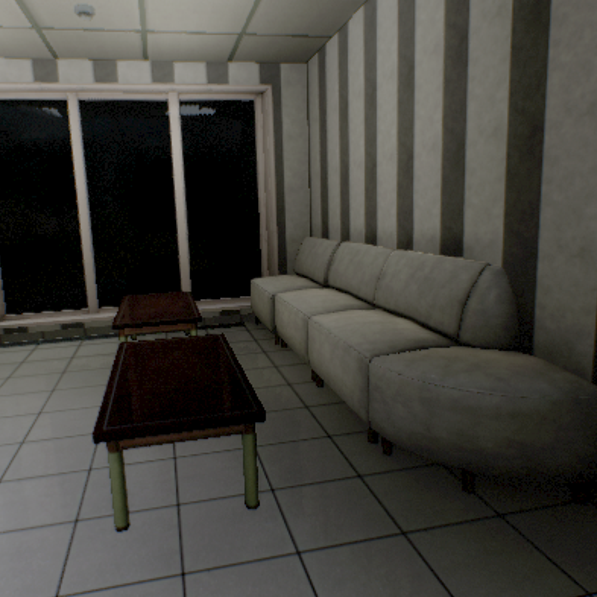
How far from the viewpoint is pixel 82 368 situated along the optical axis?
469cm

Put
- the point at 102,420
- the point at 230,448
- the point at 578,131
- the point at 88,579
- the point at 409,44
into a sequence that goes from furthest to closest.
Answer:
the point at 409,44, the point at 230,448, the point at 578,131, the point at 102,420, the point at 88,579

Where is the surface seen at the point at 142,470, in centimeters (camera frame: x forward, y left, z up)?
(283, 93, -101)

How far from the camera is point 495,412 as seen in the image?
2411 millimetres

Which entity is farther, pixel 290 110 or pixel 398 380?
pixel 290 110

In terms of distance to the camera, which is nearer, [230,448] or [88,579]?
[88,579]

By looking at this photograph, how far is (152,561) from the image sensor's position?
2093 millimetres

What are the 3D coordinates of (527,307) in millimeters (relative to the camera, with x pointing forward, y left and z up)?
(2848, -1274, -49)

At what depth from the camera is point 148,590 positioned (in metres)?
1.93

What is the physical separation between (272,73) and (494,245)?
4240 mm

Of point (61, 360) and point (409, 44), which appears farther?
point (61, 360)

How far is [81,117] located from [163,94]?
104cm

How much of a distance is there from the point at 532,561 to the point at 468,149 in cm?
234

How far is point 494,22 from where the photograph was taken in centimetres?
290

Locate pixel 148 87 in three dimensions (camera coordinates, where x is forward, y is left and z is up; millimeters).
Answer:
(5690, 1831, 2548)

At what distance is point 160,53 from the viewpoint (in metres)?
5.41

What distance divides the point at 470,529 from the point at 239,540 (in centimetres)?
106

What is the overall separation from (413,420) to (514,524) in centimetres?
63

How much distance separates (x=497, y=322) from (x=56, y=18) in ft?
14.9

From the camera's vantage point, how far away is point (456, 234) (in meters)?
3.43

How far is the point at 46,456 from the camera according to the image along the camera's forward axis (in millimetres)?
2984

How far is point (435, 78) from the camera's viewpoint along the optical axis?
3514 millimetres

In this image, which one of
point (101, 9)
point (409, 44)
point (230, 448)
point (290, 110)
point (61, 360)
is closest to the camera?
point (230, 448)
